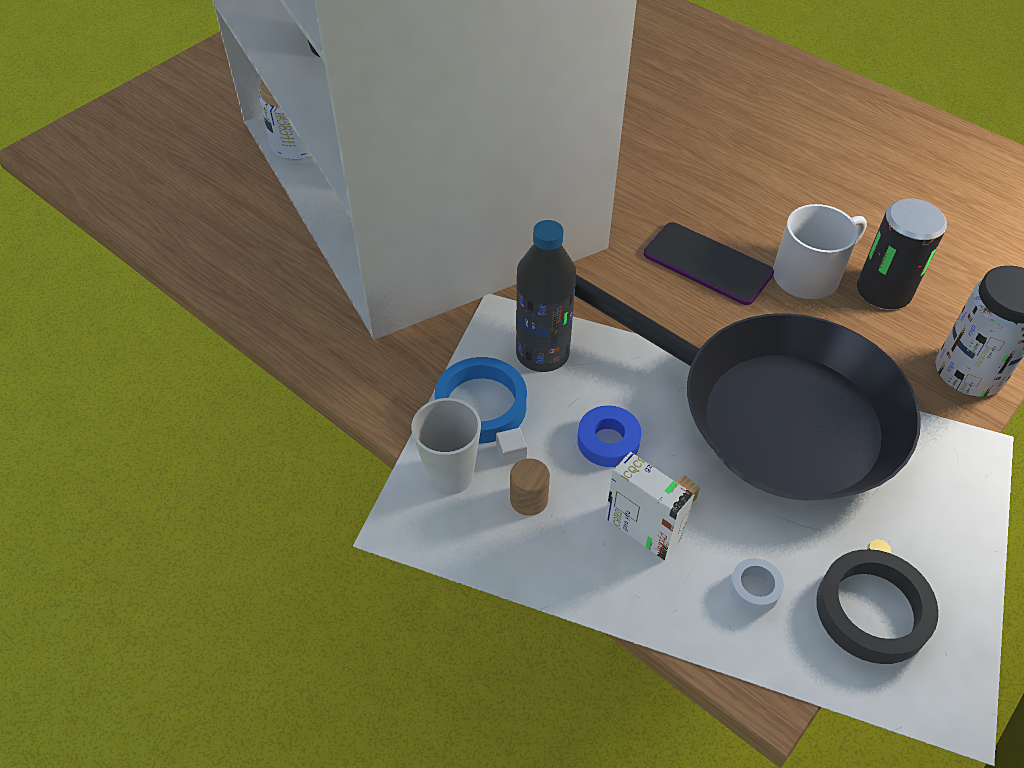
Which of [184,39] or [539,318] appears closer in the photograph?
[539,318]

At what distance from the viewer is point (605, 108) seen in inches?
40.56

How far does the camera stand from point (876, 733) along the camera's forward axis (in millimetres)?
1623

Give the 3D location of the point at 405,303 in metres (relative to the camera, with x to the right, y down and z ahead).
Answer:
(-0.121, -0.091, 1.097)

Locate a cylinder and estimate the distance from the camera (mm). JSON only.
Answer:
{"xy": [529, 486], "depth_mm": 937}

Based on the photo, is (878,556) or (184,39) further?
(184,39)

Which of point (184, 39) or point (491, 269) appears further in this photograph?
point (184, 39)

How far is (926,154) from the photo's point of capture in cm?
132.4

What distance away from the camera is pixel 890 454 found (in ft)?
3.266

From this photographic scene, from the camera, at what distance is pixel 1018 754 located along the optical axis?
1.431 metres

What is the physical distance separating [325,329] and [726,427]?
1.540 ft

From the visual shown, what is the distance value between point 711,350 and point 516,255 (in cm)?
25.3

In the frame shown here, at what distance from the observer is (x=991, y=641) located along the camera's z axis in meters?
0.893

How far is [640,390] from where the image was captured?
3.510ft

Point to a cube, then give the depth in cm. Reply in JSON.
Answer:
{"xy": [511, 446], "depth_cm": 99.2}

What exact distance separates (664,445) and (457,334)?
0.274 metres

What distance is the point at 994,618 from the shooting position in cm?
90.6

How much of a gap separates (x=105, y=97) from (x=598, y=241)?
761 millimetres

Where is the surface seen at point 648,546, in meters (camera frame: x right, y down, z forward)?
(0.134, 0.159, 0.945)
